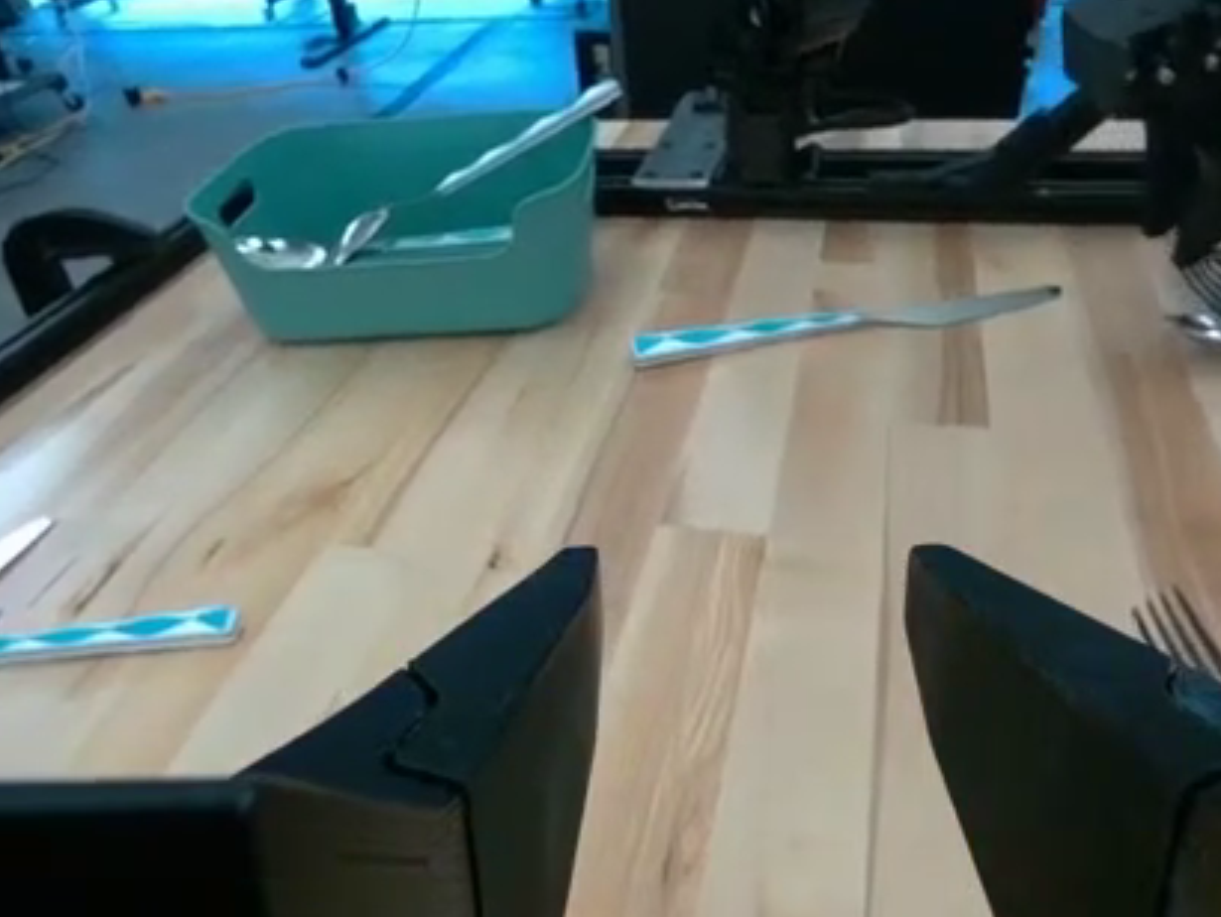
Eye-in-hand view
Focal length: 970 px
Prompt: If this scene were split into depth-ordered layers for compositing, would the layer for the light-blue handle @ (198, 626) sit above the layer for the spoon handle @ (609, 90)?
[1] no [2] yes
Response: 2

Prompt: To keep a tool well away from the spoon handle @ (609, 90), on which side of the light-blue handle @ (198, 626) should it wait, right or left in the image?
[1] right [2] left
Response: 2

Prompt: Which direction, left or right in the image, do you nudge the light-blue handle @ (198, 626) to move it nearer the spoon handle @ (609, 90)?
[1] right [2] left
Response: 1

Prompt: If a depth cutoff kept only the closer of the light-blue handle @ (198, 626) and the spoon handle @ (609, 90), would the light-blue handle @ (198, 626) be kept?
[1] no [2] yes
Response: 2

